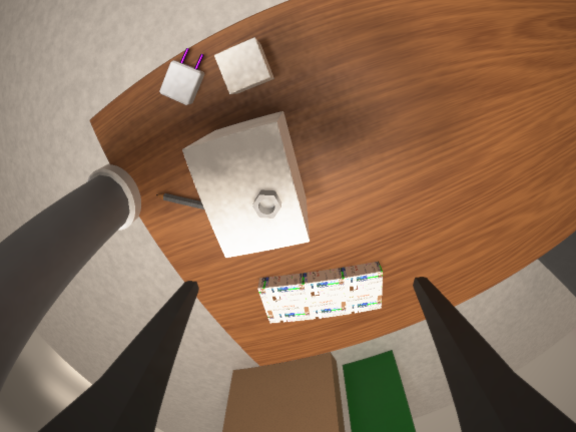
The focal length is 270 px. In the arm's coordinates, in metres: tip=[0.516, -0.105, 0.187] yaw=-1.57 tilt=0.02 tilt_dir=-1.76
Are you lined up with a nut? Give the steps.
Nut: pixel (264, 210)
Where the gripper would land: (300, 161)
Offset right in the picture: about -0.030 m
Offset up in the picture: about -0.012 m
Picture right, in the arm's axes = (cos(yaw), sin(yaw)) = (cos(-1.57), sin(-1.57)) = (0.001, -1.000)
Picture up, in the arm's axes = (-sin(yaw), cos(yaw)) = (1.000, 0.001)
Move = offset right * picture right + offset up * picture up = -0.030 * (0.001, -1.000) + (-0.012) * (1.000, 0.001) = (-0.012, 0.030) m
Goal = tip + move = (0.516, -0.105) + (-0.012, 0.030) = (0.504, -0.075) m
Distance to move = sqrt((-0.012)^2 + 0.030^2) = 0.032 m
Lined up (within 0.02 m)? 0.032 >= 0.02, so no
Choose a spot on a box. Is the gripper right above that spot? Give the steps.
Box: pixel (242, 178)
Where the gripper would land: (300, 161)
Offset right in the picture: about -0.046 m
Offset up in the picture: about 0.014 m (measured parallel to the ground, though from here the point appears below the landing spot)
Picture right, in the arm's axes = (cos(yaw), sin(yaw)) = (cos(-1.57), sin(-1.57)) = (0.001, -1.000)
Picture up, in the arm's axes = (-sin(yaw), cos(yaw)) = (1.000, 0.001)
Move = offset right * picture right + offset up * picture up = -0.046 * (0.001, -1.000) + 0.014 * (1.000, 0.001) = (0.014, 0.046) m
Goal = tip + move = (0.516, -0.105) + (0.014, 0.046) = (0.530, -0.059) m
Distance to move = sqrt(0.014^2 + 0.046^2) = 0.048 m
Lined up (within 0.02 m)? 0.048 >= 0.02, so no
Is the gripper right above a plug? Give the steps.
Plug: pixel (182, 80)
Where the gripper would land: (300, 161)
Offset right in the picture: about -0.121 m
Offset up in the picture: about 0.099 m
Picture right, in the arm's axes = (cos(yaw), sin(yaw)) = (cos(-1.57), sin(-1.57)) = (0.001, -1.000)
Picture up, in the arm's axes = (-sin(yaw), cos(yaw)) = (1.000, 0.001)
Move = offset right * picture right + offset up * picture up = -0.121 * (0.001, -1.000) + 0.099 * (1.000, 0.001) = (0.099, 0.121) m
Goal = tip + move = (0.516, -0.105) + (0.099, 0.121) = (0.615, 0.016) m
Distance to move = sqrt(0.099^2 + 0.121^2) = 0.156 m
Lined up (within 0.02 m)? 0.156 >= 0.02, so no
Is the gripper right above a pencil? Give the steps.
Pencil: pixel (181, 200)
Where the gripper would land: (300, 161)
Offset right in the picture: about -0.146 m
Offset up in the picture: about -0.041 m
Picture right, in the arm's axes = (cos(yaw), sin(yaw)) = (cos(-1.57), sin(-1.57)) = (0.001, -1.000)
Picture up, in the arm's axes = (-sin(yaw), cos(yaw)) = (1.000, 0.001)
Move = offset right * picture right + offset up * picture up = -0.146 * (0.001, -1.000) + (-0.041) * (1.000, 0.001) = (-0.041, 0.146) m
Goal = tip + move = (0.516, -0.105) + (-0.041, 0.146) = (0.475, 0.041) m
Distance to move = sqrt((-0.041)^2 + 0.146^2) = 0.152 m
Lined up (within 0.02 m)? 0.152 >= 0.02, so no
